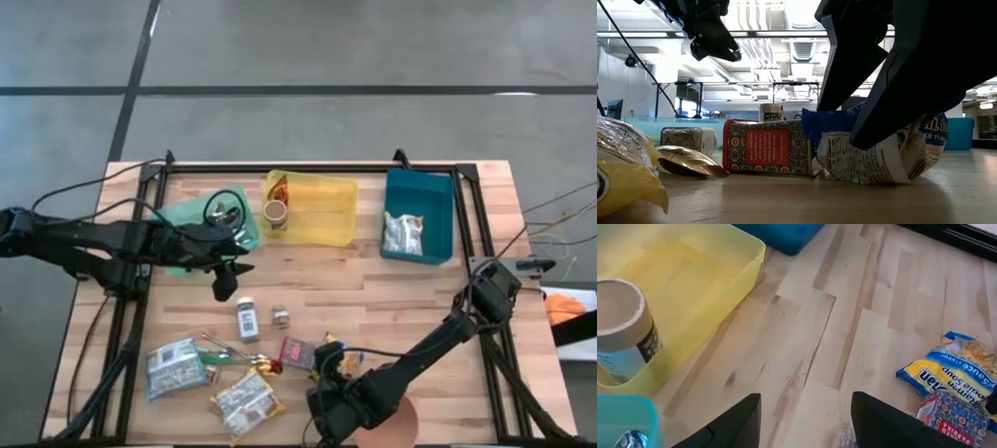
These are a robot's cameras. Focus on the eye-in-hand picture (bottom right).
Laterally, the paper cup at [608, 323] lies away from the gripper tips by 14 centimeters to the left.
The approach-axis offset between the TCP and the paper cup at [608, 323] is 9 centimeters.
